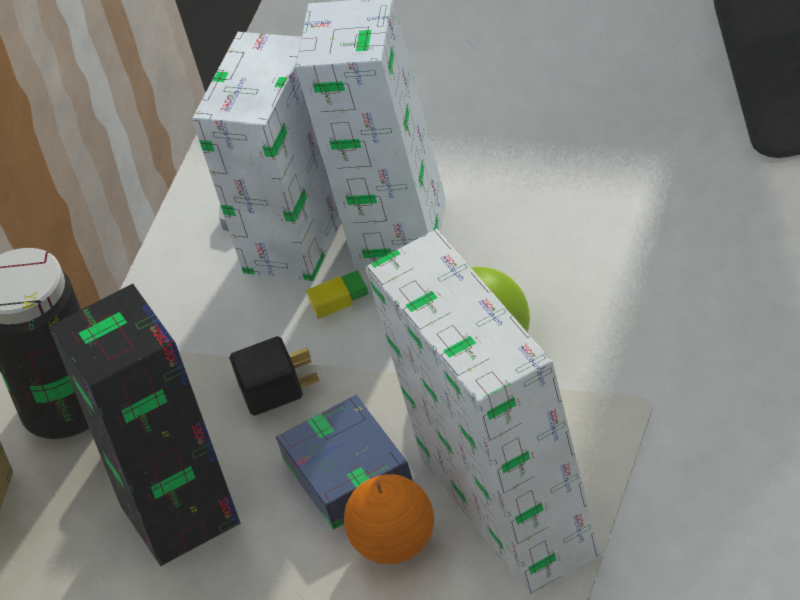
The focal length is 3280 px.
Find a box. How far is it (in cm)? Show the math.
Pixel: (267, 159)
Edge pixels: (237, 33), (289, 278)
Size in pixels = sqrt((289 - 237)^2 + (278 - 33)^2) = 250 px
Real size: about 19.9 cm
Depth = focal length * real size / size in pixels = 3280 * 19.9 / 250 = 261.1 cm
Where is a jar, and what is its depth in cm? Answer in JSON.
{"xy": [34, 344], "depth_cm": 244.6}
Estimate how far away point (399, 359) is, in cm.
233.9
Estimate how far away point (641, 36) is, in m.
2.721
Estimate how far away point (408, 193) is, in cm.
252.7
